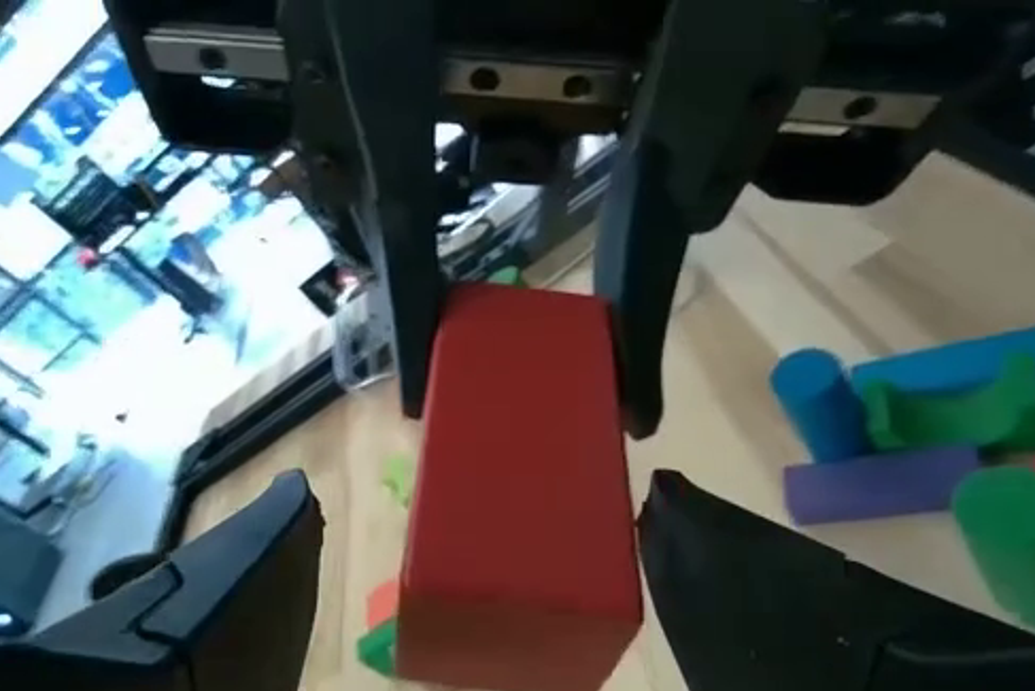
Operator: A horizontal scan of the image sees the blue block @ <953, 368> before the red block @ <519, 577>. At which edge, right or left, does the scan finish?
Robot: left
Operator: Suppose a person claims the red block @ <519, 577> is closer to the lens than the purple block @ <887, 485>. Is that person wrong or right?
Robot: right
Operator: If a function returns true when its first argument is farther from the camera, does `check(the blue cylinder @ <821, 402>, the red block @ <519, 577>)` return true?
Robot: yes
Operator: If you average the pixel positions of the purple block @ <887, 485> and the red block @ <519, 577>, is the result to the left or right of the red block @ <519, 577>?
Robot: right
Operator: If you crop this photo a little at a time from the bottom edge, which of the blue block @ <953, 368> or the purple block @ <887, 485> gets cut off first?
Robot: the purple block
